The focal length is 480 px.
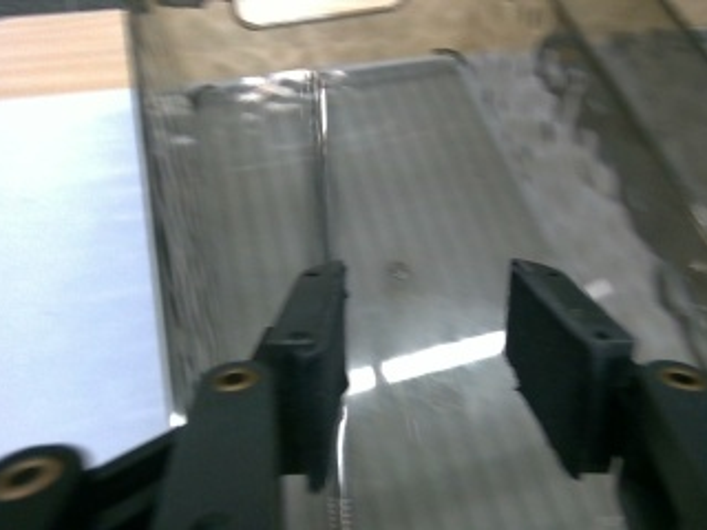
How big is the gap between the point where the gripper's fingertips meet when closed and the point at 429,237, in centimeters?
10.5

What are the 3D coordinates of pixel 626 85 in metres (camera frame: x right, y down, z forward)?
(0.125, -0.083, 0.210)

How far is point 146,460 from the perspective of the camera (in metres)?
0.066

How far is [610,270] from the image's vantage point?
177 mm

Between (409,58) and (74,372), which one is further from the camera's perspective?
(409,58)

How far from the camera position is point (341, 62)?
264mm

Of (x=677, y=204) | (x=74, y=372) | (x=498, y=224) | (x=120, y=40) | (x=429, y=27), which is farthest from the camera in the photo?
(x=120, y=40)

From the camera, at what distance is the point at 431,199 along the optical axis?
0.224 metres

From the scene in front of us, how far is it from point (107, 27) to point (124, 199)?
0.429 ft

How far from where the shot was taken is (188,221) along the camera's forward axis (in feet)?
0.570

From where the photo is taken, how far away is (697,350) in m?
0.144

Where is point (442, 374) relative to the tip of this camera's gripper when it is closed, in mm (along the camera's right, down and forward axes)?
(17, 35, 73)

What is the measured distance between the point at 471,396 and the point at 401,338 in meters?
0.035

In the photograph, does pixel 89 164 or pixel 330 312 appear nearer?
pixel 330 312

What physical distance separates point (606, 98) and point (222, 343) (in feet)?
0.540

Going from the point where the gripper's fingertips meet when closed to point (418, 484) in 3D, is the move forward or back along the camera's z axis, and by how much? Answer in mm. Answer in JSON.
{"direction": "forward", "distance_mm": 55}

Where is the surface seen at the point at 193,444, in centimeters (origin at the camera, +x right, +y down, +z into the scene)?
(-1.9, 2.1, 5.8)

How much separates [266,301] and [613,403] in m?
0.148

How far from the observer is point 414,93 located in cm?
25.5

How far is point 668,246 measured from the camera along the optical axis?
0.148 meters

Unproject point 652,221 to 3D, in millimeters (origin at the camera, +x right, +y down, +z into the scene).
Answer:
(100, -14, 152)

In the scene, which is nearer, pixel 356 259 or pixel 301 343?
pixel 301 343

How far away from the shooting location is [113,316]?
0.639ft

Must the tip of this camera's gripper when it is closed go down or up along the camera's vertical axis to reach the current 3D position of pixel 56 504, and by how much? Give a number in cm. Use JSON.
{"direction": "down", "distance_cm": 1.8}

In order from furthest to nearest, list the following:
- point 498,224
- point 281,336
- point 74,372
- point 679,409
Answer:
point 498,224, point 74,372, point 281,336, point 679,409

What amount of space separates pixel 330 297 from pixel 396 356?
0.103 metres

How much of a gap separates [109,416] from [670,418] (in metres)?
0.178
